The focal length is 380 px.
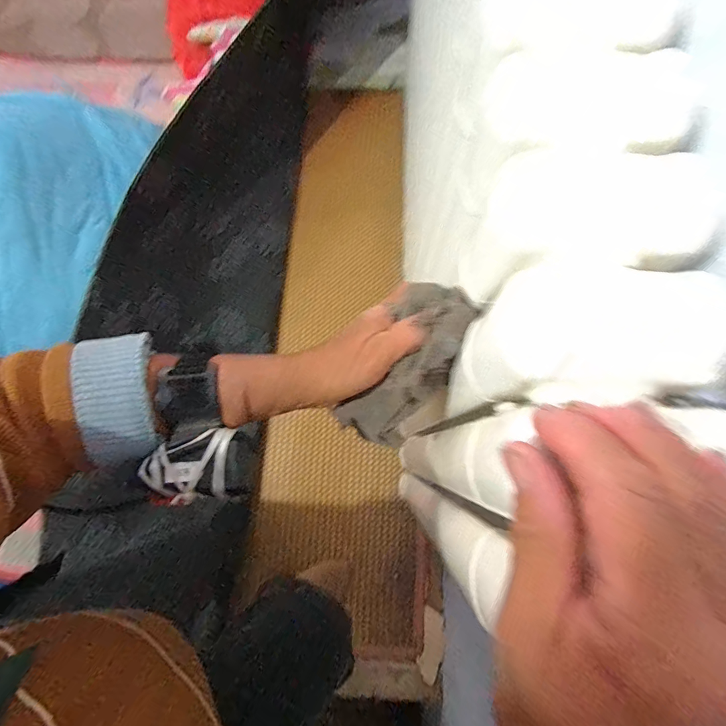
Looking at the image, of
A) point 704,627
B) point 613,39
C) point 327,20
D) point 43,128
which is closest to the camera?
point 704,627

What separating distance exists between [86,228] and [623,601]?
0.94 m

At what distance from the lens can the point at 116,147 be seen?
0.79 metres

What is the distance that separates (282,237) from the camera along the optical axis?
1026 millimetres

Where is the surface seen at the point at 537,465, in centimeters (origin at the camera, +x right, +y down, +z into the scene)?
(5.5, 3.2, 12.1)

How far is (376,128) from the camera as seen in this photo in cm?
116.3

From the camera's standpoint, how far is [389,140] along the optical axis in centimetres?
117.6

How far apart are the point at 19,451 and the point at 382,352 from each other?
0.21 meters

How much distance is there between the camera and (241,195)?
3.124 feet

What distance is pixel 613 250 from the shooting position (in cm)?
17.4

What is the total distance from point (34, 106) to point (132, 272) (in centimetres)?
35.0

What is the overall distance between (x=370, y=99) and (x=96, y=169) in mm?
795

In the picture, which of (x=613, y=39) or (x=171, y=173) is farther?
(x=171, y=173)

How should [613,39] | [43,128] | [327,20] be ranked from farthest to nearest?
1. [327,20]
2. [43,128]
3. [613,39]

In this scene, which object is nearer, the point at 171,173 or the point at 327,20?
the point at 171,173

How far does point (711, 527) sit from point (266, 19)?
113.5 cm

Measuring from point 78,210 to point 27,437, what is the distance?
0.71m

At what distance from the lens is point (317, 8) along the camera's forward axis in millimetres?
948

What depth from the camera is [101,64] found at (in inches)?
46.52

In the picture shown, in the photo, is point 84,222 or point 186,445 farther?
point 84,222

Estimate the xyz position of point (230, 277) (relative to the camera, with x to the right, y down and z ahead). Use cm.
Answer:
(-33.5, -21.6, 96.5)

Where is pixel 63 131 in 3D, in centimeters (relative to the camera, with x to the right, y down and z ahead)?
(-58.2, -45.0, 74.0)

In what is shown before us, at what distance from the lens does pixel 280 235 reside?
101.8 centimetres
